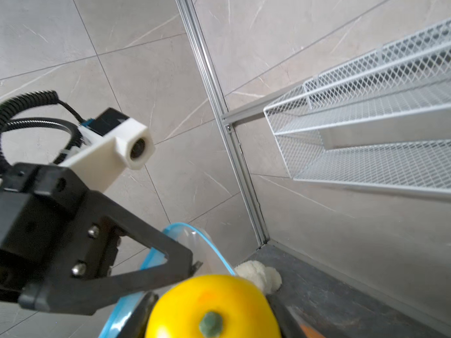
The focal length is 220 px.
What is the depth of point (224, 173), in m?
0.74
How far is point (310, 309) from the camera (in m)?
0.47
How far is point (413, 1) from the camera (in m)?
0.25
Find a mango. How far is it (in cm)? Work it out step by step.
Position in the image: (211, 323)
Opposite edges: (147, 323), (277, 323)
Apparent size = 277 - 147 = 130 px
Physical size ≈ 4.2 cm
Depth = focal length × physical size / apparent size = 220 × 4.2 / 130 = 7.1 cm
